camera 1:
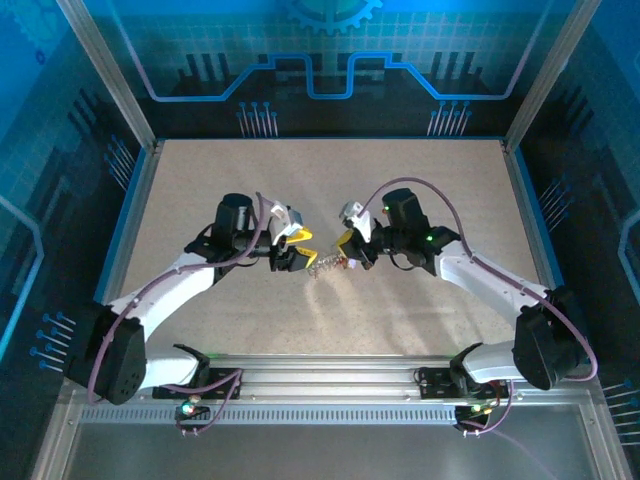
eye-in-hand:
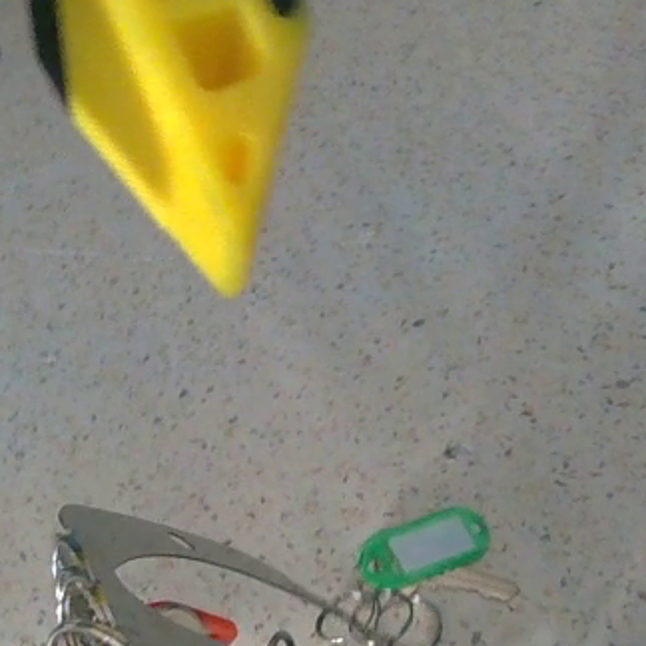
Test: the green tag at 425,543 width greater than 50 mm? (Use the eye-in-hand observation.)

Nope.

